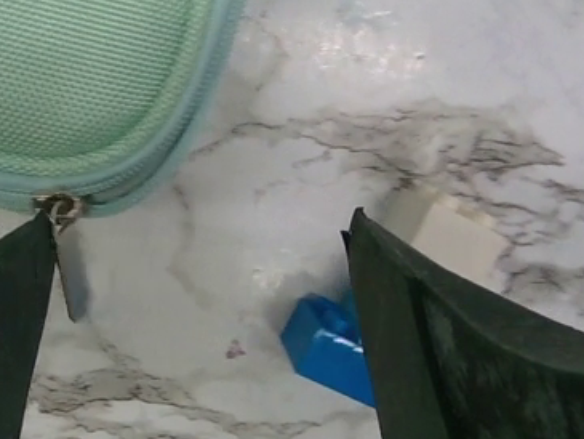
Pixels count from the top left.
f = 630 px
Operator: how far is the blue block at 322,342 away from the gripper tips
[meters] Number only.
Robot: 0.096
